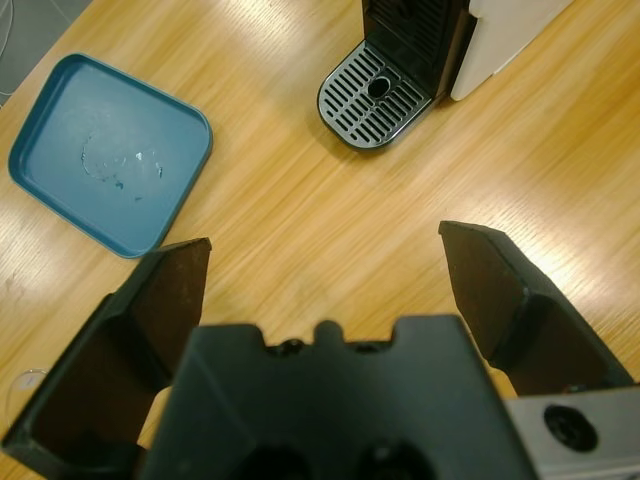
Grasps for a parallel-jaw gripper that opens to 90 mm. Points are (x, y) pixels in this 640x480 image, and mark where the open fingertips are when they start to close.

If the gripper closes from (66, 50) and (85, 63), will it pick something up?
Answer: No

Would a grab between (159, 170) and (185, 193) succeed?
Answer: No

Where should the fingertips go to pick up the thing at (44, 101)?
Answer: [[135, 96], [147, 74]]

